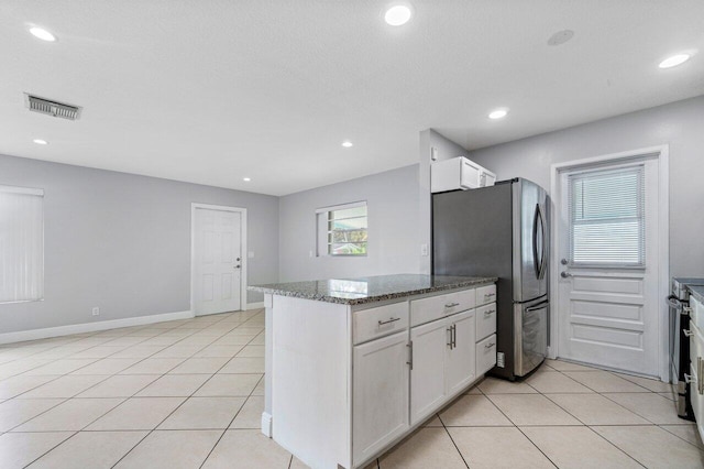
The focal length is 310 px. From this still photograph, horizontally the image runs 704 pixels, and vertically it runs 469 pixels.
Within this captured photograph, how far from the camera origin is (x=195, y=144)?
3670 mm

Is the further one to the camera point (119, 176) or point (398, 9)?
point (119, 176)

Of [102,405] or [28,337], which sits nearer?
[102,405]

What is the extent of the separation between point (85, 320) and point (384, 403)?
16.2ft

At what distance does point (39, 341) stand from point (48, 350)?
1.94 feet

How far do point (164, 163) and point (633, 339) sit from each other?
584 centimetres

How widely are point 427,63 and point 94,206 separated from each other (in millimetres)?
5050

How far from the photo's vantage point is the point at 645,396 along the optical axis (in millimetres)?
2395

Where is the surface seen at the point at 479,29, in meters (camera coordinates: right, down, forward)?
(0.73, -1.18, 1.78)

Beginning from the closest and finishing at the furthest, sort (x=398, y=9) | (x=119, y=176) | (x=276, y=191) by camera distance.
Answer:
(x=398, y=9) < (x=119, y=176) < (x=276, y=191)

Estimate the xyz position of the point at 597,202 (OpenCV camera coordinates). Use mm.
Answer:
(2465, -325, 3096)

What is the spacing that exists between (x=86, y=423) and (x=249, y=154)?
10.1 ft

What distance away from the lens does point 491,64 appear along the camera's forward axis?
6.98ft

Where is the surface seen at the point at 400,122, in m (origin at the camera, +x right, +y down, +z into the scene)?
(0.49, -1.12, 3.09)

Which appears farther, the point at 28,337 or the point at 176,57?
the point at 28,337

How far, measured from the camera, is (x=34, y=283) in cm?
412

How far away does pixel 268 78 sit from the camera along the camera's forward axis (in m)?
2.28

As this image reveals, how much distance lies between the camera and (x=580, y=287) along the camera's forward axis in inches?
124

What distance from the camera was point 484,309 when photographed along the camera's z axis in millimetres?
2590

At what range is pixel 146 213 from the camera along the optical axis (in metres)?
5.07

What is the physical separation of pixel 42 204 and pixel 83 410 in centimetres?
341

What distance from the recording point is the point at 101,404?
7.70 feet

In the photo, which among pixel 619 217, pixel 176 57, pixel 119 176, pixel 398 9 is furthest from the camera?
pixel 119 176
